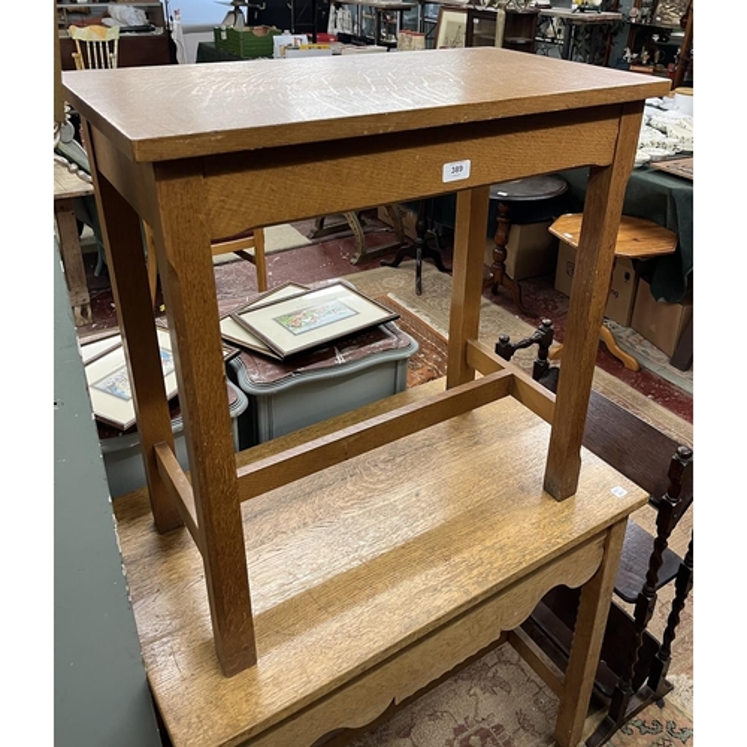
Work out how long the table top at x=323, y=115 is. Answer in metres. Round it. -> 0.76 metres
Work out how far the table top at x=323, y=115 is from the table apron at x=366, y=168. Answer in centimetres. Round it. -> 9 centimetres
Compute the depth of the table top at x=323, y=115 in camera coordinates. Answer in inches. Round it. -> 49 inches
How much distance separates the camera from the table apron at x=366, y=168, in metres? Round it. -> 1.31 metres
